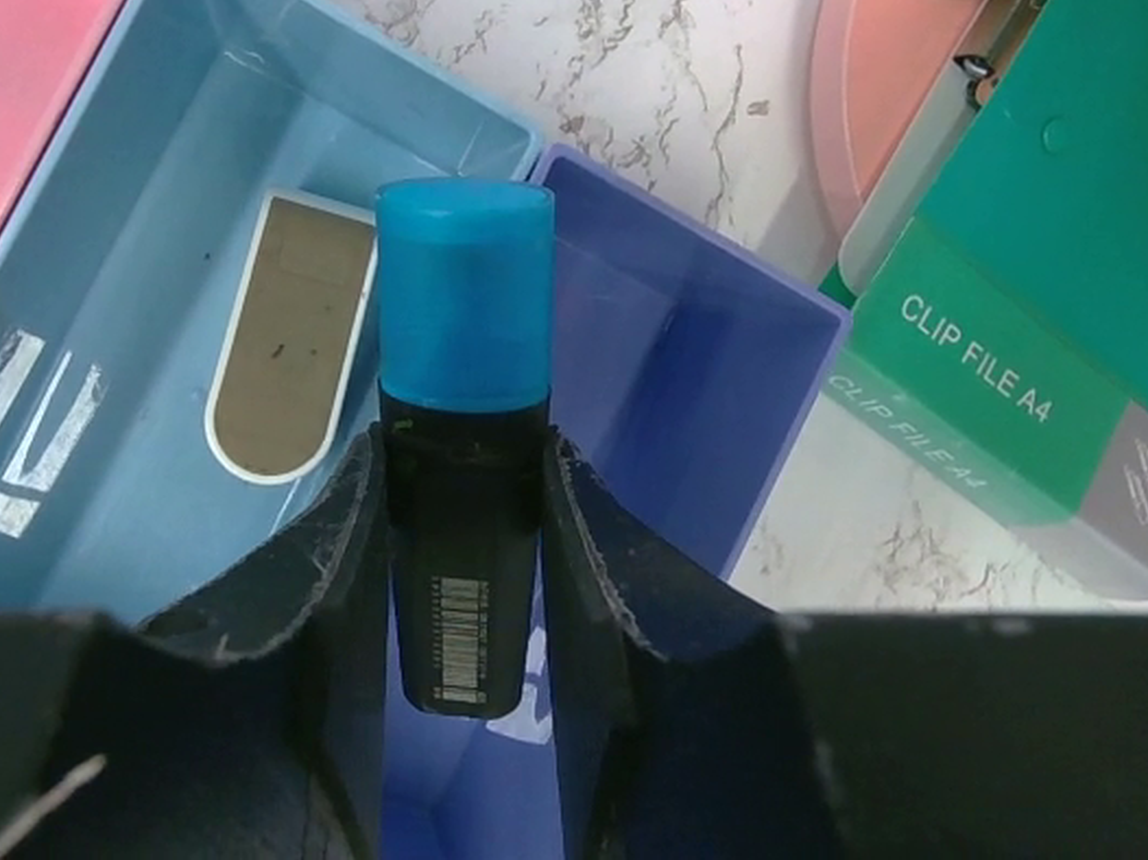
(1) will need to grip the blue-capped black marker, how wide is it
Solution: 0.023m
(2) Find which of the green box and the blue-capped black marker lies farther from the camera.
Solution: The green box
